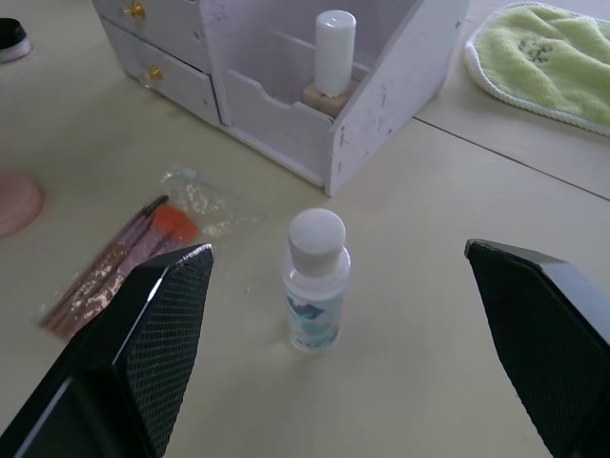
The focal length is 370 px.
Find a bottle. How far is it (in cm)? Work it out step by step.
Position in the image: (316, 264)
Edges: (282, 279), (348, 279)
Size in pixels = 348 - 282 = 66 px
Physical size ≈ 2.9 cm
Distance from the camera = focal length · physical size / size in pixels = 370 · 2.9 / 66 = 16.3 cm
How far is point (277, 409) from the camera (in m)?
0.20
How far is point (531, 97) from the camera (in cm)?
34.7
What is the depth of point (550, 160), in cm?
31.2
